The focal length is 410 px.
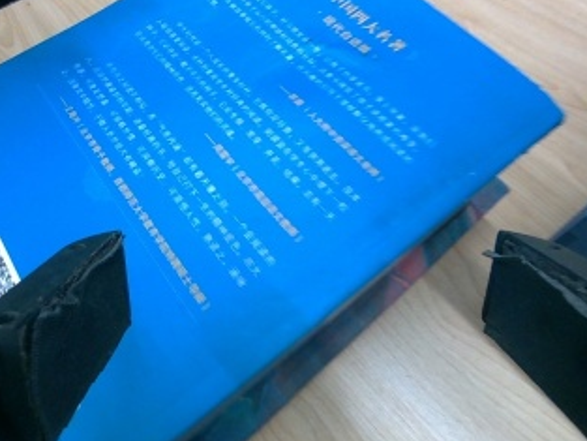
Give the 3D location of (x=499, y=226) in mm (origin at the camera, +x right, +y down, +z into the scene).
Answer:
(121, 3, 246)

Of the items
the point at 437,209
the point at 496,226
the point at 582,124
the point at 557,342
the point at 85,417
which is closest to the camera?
the point at 557,342

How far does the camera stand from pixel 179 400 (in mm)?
115

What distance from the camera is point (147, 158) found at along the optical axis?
149mm

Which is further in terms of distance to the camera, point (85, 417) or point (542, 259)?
point (85, 417)

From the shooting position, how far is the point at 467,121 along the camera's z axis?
0.506 ft

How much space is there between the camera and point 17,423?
5.8 cm

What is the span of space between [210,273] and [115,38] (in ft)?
0.396

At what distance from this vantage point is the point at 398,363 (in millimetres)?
210

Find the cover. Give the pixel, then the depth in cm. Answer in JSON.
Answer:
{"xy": [201, 156], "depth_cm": 14.9}

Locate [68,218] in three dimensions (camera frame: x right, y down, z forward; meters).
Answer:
(-0.079, -0.001, 0.138)

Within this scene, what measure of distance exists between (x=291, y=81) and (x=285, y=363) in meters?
0.119

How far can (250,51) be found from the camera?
0.170 metres

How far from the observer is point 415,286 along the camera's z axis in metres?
0.229

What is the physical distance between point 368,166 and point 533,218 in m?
0.154

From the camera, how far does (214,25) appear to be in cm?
17.7

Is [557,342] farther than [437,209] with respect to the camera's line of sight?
No

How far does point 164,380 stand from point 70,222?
63 millimetres
